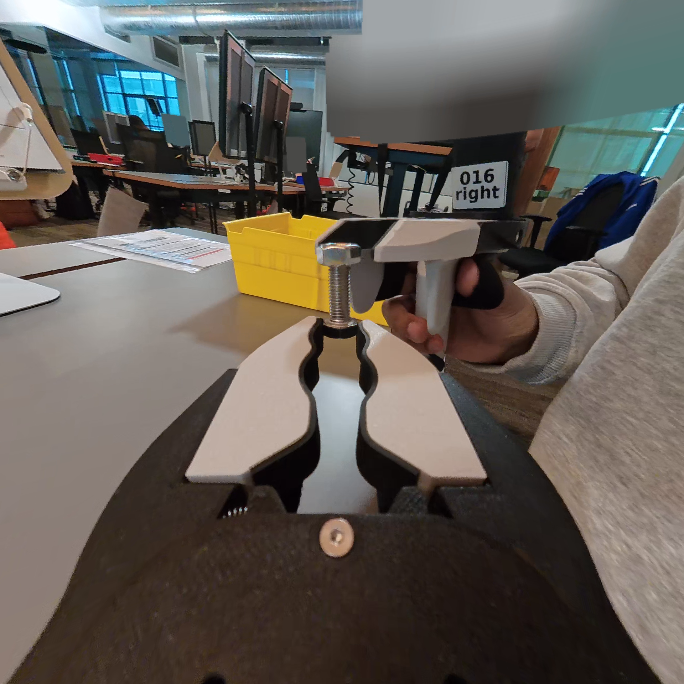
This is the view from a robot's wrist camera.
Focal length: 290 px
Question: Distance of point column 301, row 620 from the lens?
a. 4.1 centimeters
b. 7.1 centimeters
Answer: a. 4.1 centimeters

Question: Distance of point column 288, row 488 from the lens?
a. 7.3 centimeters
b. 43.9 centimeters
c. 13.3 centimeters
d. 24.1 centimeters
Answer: a. 7.3 centimeters

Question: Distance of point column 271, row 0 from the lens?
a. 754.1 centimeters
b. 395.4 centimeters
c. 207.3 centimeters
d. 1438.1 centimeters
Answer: b. 395.4 centimeters

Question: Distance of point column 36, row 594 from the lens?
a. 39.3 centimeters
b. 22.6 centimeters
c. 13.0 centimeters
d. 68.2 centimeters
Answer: c. 13.0 centimeters

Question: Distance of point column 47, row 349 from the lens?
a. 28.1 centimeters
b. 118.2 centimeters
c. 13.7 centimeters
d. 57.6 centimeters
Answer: a. 28.1 centimeters

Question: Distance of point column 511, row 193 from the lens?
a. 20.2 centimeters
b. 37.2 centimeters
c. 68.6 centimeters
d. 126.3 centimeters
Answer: a. 20.2 centimeters

